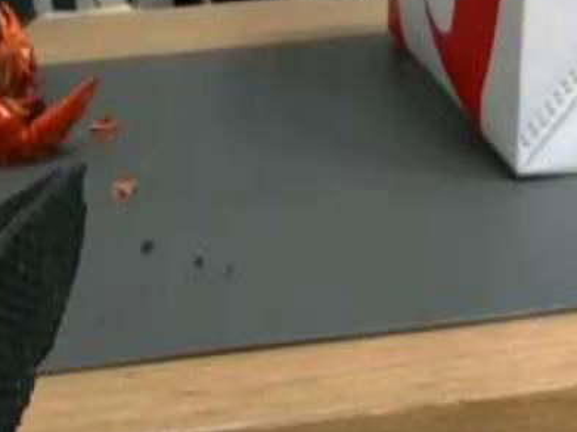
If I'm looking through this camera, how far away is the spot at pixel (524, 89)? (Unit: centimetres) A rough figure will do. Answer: about 29 cm
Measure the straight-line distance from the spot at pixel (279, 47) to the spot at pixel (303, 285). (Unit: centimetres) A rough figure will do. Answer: about 35 cm
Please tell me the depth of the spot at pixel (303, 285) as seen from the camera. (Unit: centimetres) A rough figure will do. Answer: about 25 cm
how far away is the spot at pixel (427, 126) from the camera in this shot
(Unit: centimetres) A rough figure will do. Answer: about 38 cm
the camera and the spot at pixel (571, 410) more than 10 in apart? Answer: no
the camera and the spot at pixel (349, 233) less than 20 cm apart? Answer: no
